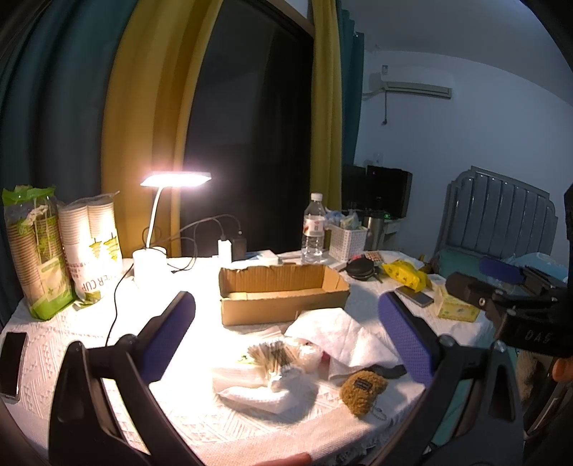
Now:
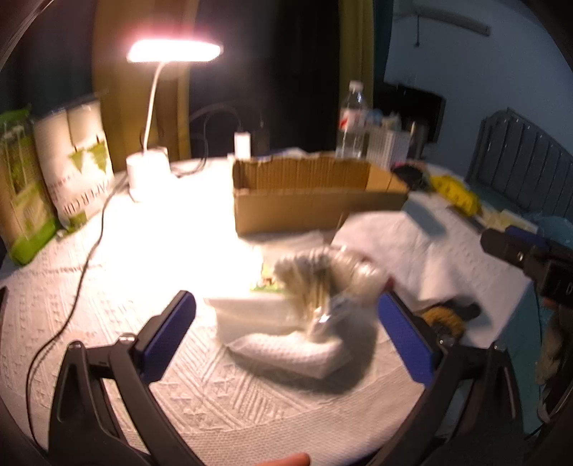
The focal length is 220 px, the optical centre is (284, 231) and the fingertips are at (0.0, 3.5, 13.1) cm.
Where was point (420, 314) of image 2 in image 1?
[349, 376]
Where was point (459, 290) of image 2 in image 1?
[382, 358]
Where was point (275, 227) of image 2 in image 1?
[249, 321]
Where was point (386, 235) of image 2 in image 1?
[326, 325]
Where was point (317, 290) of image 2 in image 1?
[273, 362]
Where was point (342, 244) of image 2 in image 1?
[292, 334]
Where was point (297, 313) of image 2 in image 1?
[262, 376]
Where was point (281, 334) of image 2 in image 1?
[252, 388]
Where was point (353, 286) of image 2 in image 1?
[298, 360]
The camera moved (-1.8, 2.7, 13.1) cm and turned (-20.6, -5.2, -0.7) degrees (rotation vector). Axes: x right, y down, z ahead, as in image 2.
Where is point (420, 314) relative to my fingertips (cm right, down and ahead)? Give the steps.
In image 1: (349, 376)
Lens distortion: too large to triangulate
Estimated depth: about 19.0 cm
Right of the camera: about 14.5 cm
Down from the camera: about 8.9 cm
Offset = (right, down, depth) - fingertips = (14.5, 8.9, 19.0) - (0.0, 3.5, 13.1) = (14.5, 5.4, 5.9) cm
Is that point where the fingertips would close? no
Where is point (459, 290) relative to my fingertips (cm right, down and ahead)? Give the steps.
In image 1: (382, 358)
Lens distortion: too large to triangulate
Estimated depth: about 17.6 cm
Right of the camera: about 19.0 cm
Down from the camera: about 6.4 cm
Offset = (right, down, depth) - fingertips = (19.0, 6.4, 17.6) - (0.0, 3.5, 13.1) = (19.0, 2.9, 4.5) cm
Is that point where the fingertips would close? no
